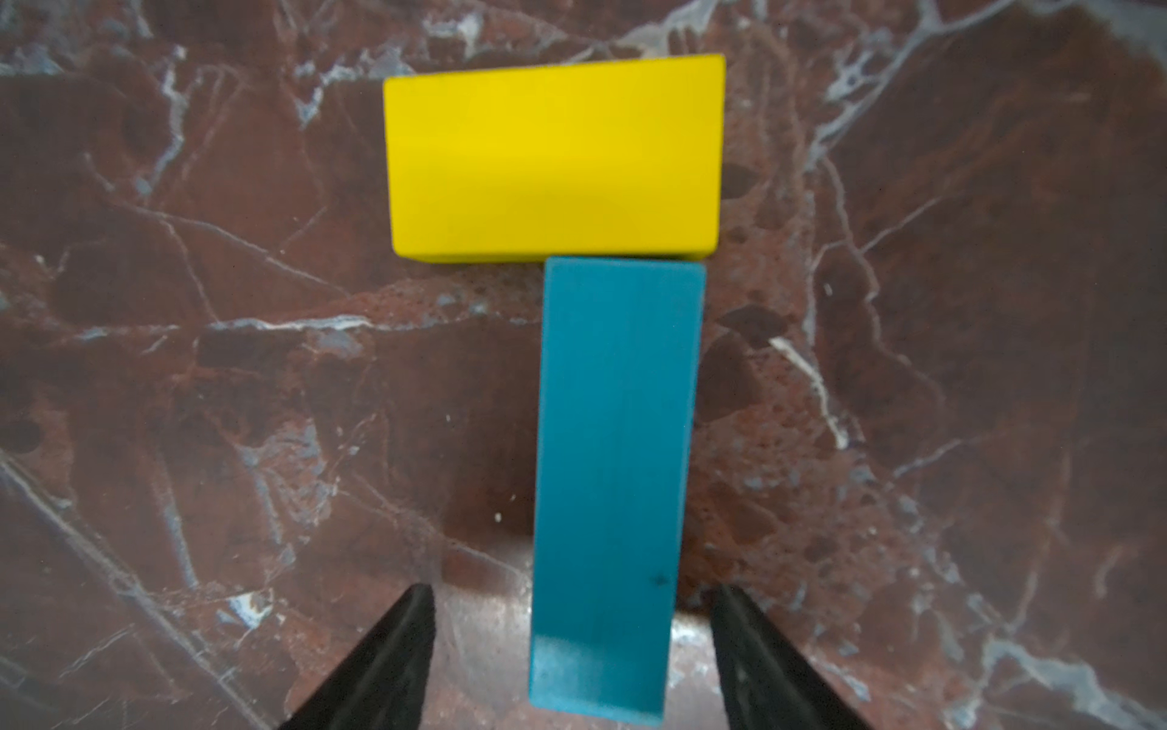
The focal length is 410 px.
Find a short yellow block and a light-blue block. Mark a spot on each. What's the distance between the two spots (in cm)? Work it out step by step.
Short yellow block: pixel (549, 160), depth ≈ 7.2 cm
Light-blue block: pixel (622, 308), depth ≈ 7.5 cm
Difference in the image plane ≈ 2.7 cm
Depth difference = 7.5 - 7.2 = 0.3 cm
Distance = √(difference in the image plane² + depth difference²) = √(2.7² + 0.3²) = 2.7 cm
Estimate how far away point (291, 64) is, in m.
0.091
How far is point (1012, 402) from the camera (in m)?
0.083
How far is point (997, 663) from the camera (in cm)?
9.1
